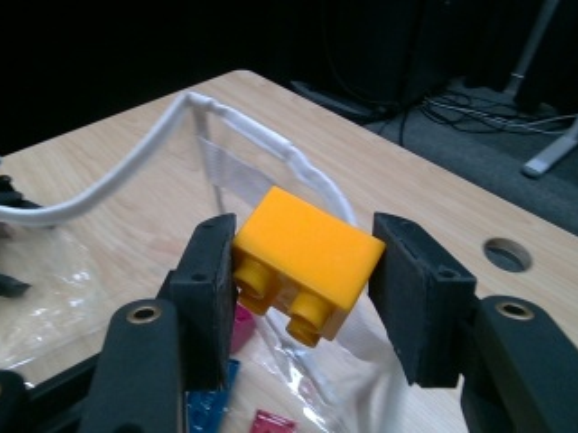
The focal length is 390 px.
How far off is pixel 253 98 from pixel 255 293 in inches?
24.01

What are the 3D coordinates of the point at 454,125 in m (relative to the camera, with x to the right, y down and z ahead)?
(0.764, -0.424, 1.854)

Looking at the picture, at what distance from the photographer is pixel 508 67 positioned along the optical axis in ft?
6.662

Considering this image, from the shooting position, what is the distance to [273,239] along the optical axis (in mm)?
92

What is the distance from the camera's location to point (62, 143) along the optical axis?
546 mm

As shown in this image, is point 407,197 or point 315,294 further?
point 407,197

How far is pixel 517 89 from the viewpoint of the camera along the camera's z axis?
6.512 ft

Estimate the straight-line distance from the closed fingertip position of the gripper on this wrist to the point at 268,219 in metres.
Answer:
0.020

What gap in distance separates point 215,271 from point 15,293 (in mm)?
372

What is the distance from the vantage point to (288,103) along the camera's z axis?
0.649 meters

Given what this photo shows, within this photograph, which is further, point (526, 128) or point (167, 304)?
point (526, 128)

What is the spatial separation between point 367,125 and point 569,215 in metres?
0.859

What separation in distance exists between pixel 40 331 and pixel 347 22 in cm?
162.1

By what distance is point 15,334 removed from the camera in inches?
13.32

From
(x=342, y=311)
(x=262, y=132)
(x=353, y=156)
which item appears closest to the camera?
(x=342, y=311)

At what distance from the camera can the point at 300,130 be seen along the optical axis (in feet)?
1.937

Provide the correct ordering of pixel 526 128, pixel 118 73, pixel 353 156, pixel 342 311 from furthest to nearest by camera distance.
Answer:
pixel 526 128 > pixel 118 73 > pixel 353 156 > pixel 342 311

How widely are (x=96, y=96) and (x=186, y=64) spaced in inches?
14.66

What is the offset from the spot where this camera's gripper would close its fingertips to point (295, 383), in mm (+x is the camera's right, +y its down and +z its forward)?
(1, 129, 206)

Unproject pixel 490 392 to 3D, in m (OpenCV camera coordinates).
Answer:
(0.034, 0.030, 0.067)

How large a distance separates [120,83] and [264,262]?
1324 millimetres

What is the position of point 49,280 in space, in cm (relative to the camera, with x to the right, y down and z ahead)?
(-24.1, 6.5, 38.2)

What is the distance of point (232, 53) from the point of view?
5.162 ft

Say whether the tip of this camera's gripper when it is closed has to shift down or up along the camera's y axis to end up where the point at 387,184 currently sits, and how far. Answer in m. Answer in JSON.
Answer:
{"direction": "up", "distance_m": 0.047}

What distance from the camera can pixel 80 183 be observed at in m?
0.487

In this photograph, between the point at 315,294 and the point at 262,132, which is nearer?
the point at 315,294

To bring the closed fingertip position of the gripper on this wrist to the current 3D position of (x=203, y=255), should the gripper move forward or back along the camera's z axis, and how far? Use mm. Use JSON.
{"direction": "back", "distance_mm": 32}
